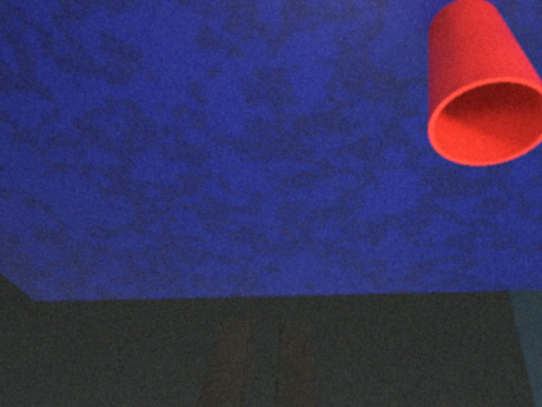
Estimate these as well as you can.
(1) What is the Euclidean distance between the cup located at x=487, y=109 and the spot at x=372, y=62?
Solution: 4.0 in
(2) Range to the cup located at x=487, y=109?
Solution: 13.4 in
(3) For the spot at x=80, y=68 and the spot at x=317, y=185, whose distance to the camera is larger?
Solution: the spot at x=317, y=185
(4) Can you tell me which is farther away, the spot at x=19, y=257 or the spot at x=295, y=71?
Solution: the spot at x=19, y=257
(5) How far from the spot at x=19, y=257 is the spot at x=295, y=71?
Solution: 20.3 in
